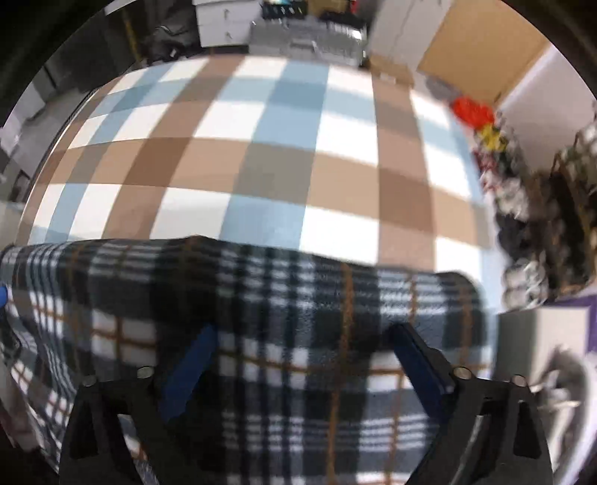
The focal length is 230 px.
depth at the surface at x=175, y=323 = 0.111 meters.
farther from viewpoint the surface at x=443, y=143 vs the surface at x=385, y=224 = The surface at x=443, y=143.
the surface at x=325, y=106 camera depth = 0.203 meters.
